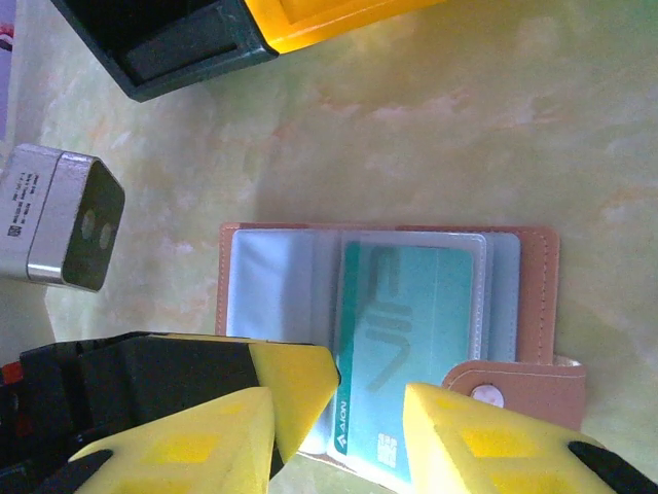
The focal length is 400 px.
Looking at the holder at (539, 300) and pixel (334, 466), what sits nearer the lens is the holder at (539, 300).
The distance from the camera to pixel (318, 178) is nineteen centimetres.
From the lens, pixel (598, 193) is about twelve centimetres away.
